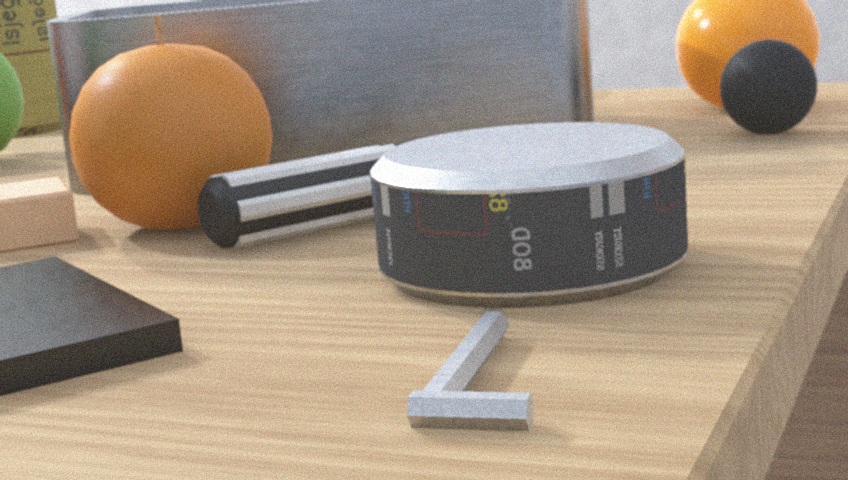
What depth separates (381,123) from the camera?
1.778 ft

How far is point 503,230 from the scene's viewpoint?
0.318 m

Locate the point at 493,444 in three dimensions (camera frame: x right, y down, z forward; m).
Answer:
(0.013, 0.038, 0.240)

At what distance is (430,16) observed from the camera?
53.5 centimetres

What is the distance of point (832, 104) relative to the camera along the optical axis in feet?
2.045

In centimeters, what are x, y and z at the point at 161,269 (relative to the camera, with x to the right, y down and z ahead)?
(-8.0, 0.9, 39.8)

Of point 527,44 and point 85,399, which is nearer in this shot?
point 85,399

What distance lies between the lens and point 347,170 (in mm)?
429

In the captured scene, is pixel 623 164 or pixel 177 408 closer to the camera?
pixel 177 408

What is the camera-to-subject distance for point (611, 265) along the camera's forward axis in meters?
0.323

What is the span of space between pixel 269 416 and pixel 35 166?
15.99 inches

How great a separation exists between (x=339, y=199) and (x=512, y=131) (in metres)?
0.072

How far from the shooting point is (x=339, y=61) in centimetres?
53.4

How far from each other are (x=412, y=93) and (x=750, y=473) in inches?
11.96

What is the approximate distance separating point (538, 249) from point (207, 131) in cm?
15.0

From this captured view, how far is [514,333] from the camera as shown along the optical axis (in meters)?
0.306

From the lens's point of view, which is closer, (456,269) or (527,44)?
(456,269)
